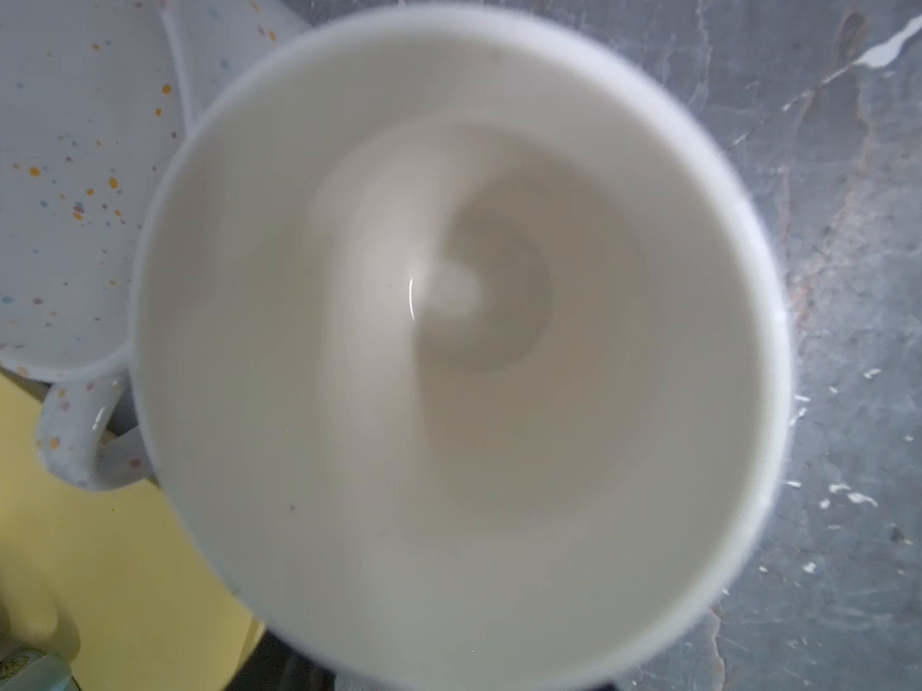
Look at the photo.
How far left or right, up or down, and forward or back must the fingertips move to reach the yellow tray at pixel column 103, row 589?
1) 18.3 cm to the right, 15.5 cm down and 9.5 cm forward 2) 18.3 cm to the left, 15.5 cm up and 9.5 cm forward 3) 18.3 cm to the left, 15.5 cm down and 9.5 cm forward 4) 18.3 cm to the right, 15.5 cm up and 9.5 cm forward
3
